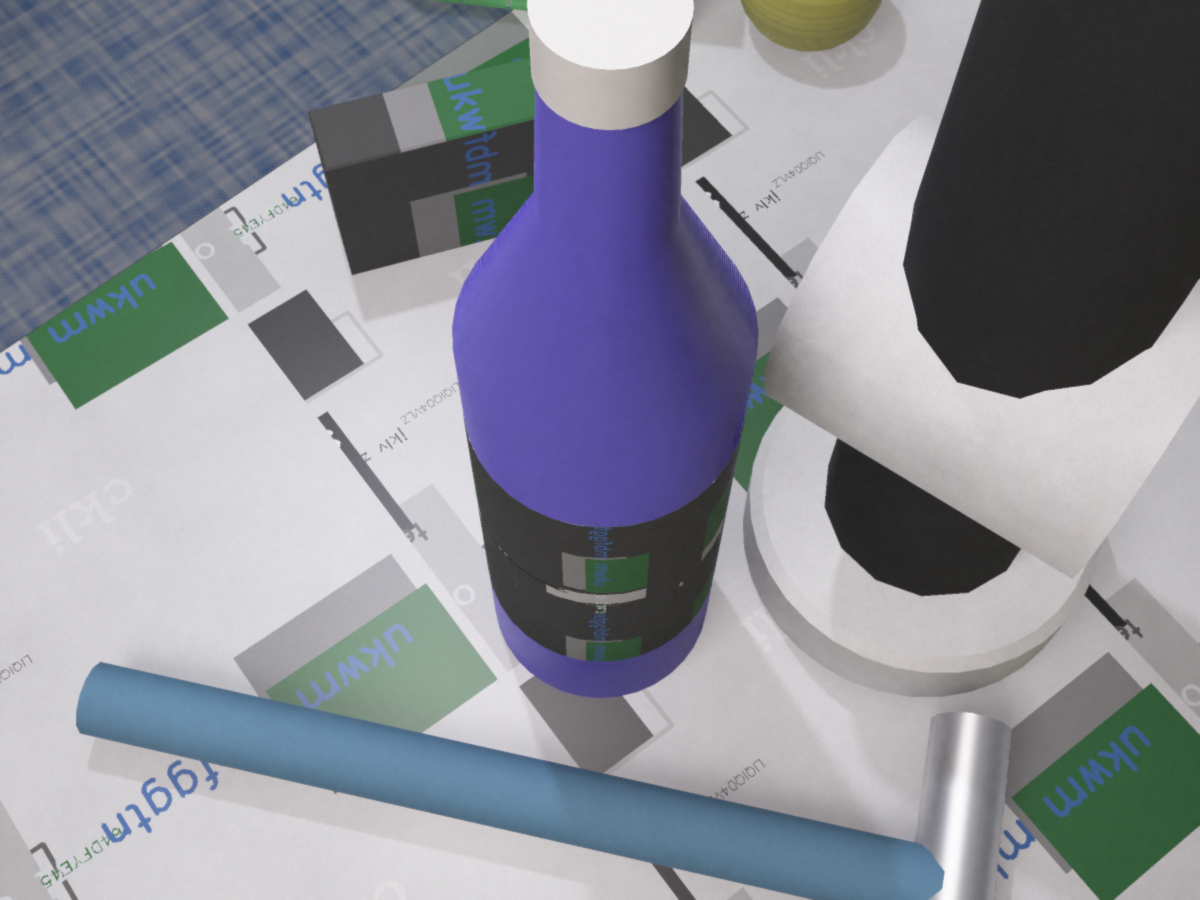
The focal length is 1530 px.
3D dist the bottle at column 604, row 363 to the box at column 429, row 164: 24.0cm
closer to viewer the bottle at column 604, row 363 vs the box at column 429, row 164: the bottle
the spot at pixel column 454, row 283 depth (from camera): 60.4cm
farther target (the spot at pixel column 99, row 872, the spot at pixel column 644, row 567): the spot at pixel column 99, row 872
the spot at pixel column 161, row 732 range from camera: 50.1cm
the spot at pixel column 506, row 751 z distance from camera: 52.2cm
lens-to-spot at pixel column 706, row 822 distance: 48.7cm
